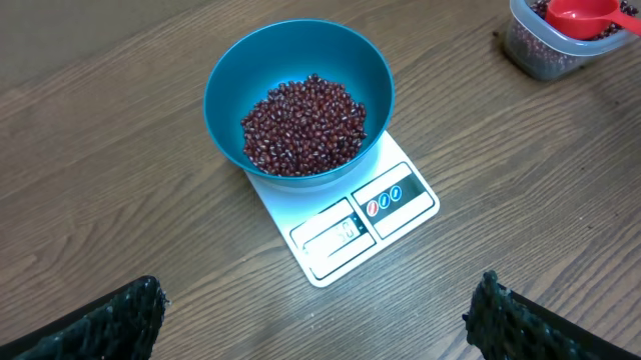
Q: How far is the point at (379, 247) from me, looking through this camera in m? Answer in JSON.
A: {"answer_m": 0.316}
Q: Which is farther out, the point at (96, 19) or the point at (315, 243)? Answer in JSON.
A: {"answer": "point at (96, 19)"}
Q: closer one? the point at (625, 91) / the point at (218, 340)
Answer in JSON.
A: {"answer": "point at (218, 340)"}
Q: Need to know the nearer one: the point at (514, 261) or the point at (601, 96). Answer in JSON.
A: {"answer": "point at (514, 261)"}
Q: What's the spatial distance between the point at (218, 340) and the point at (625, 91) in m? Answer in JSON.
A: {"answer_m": 0.528}
